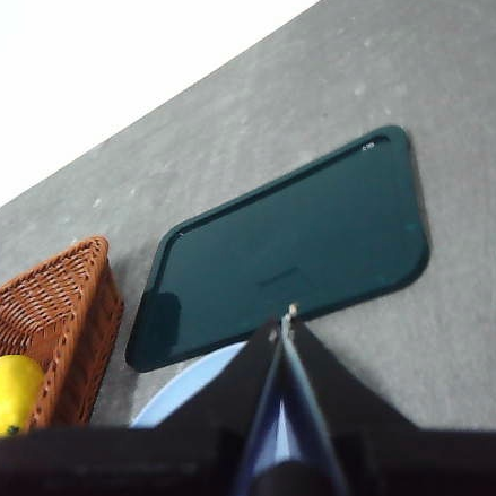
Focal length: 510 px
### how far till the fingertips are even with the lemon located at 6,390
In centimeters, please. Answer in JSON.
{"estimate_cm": 22.0}

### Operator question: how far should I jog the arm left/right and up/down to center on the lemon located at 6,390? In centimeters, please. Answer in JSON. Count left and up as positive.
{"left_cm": 21.3, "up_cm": -18.5}

